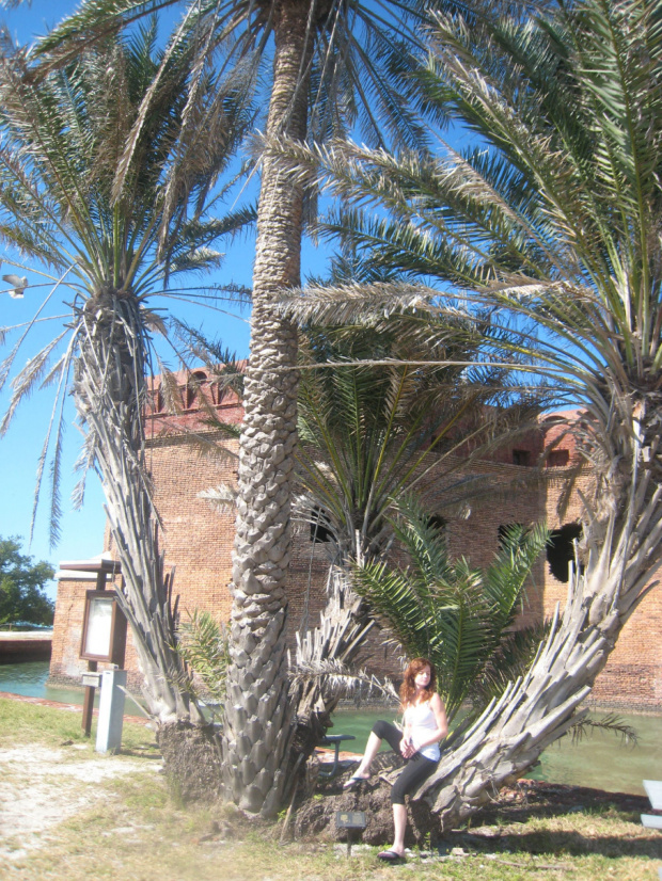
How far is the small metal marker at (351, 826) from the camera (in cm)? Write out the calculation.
Opposite edges: (350, 811), (350, 856)
Actual size across the line of sight ≈ 27.4 cm
Apparent size = 856 - 811 = 45 px
Focal length ≈ 760 px
Distance from the camera = focal length * actual size / apparent size = 760 * 27.4 / 45 = 462.8 cm
